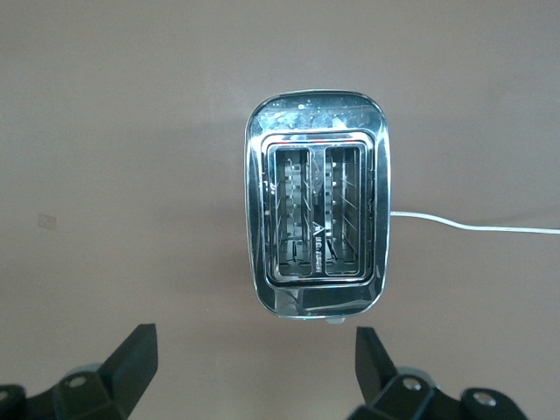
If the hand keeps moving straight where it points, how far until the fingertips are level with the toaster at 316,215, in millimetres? 208 millimetres in the pointing direction.
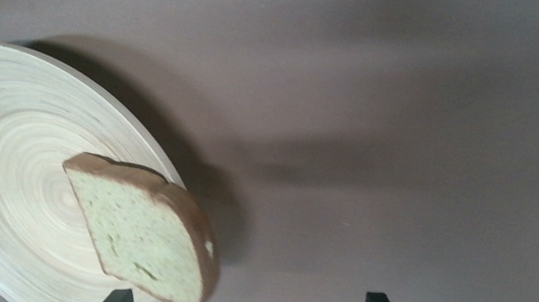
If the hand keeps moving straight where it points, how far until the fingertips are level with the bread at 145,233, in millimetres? 130 millimetres in the pointing direction.
